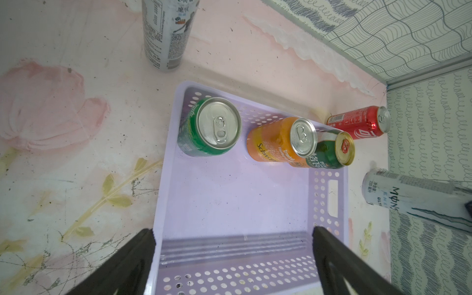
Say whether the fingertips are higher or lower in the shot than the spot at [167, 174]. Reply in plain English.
In the shot, the fingertips appear lower than the spot at [167, 174].

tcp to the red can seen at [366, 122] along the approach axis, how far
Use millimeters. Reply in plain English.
Along the gripper's pointing direction, the red can seen at [366, 122] lies ahead of the fingertips by 271 millimeters.

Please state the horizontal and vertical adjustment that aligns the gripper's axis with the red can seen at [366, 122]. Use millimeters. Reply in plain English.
Aligning the claw with the red can seen at [366, 122] in the end effector's frame takes 285 millimeters right and 33 millimeters down.

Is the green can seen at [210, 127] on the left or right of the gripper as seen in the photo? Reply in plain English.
With respect to the fingers, the green can seen at [210, 127] is located on the left.

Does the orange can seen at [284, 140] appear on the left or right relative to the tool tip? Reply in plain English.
With respect to the fingers, the orange can seen at [284, 140] is located on the right.

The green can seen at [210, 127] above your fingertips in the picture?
Yes.

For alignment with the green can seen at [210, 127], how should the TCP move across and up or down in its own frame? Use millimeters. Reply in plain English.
The in-plane displacement from the gripper axis to the green can seen at [210, 127] amounts to 24 millimeters left and 21 millimeters up.

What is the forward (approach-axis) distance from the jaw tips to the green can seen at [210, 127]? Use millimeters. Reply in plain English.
Only counting the approach direction, the green can seen at [210, 127] is forward of the fingertip plane by 107 millimeters.

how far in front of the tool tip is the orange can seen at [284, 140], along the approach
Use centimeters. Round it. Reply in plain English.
The remaining forward travel before the fingers are even with the orange can seen at [284, 140] is 15 centimeters.

